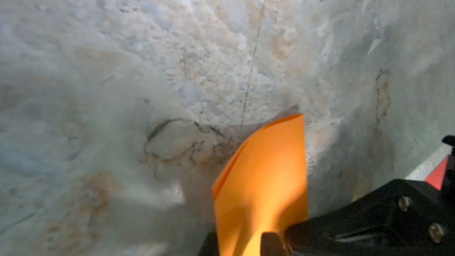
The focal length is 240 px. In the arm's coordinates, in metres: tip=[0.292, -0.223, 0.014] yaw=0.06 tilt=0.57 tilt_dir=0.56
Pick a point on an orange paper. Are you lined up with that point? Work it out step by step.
Orange paper: at (261, 184)
Where the gripper would land: (237, 239)
Offset right in the picture ≈ 0.012 m
Offset up in the picture ≈ 0.019 m
Picture right, in the arm's axes = (cos(yaw), sin(yaw)) = (cos(0.06), sin(0.06)) = (0.998, 0.060)
Picture up, in the arm's axes = (-sin(yaw), cos(yaw)) = (-0.060, 0.998)
Move = offset right × picture right + offset up × picture up = 0.012 × (0.998, 0.060) + 0.019 × (-0.060, 0.998) = (0.011, 0.020) m
Target = tip + move = (0.292, -0.223) + (0.011, 0.020) = (0.303, -0.203) m
Length of the move = √(0.011² + 0.020²) = 0.023 m
Lined up (within 0.02 m)? 0.023 ≥ 0.02, so no
